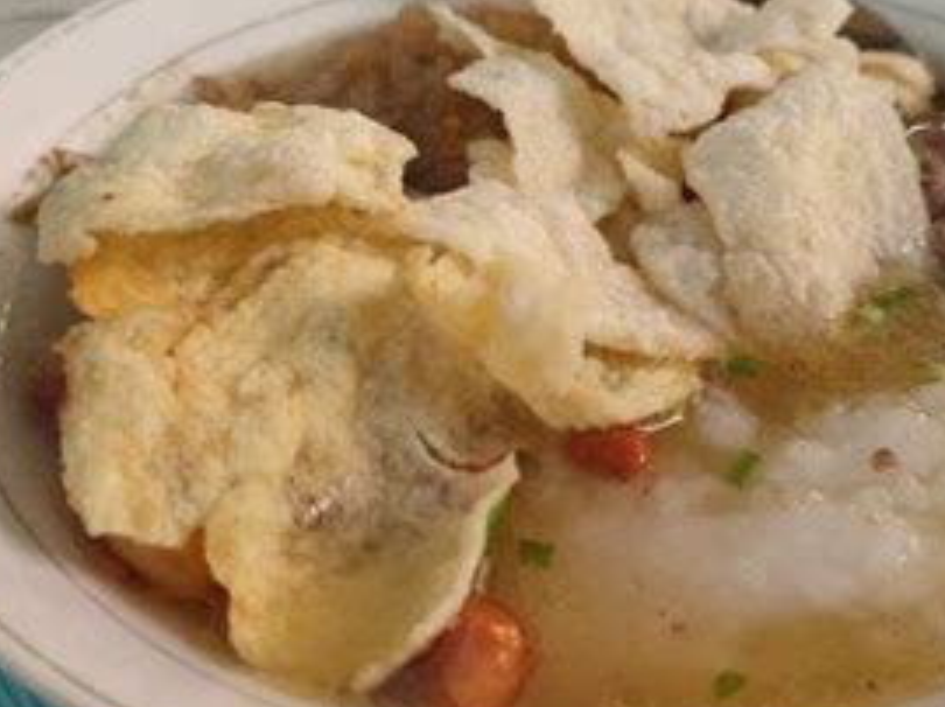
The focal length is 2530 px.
range to the yellow cracker shard near 295,456 = 0.33 meters
range to the food in bowl = 0.36 meters
range to the red chili near 477,666 = 0.31 meters
range to point 29,316 = 0.36 meters
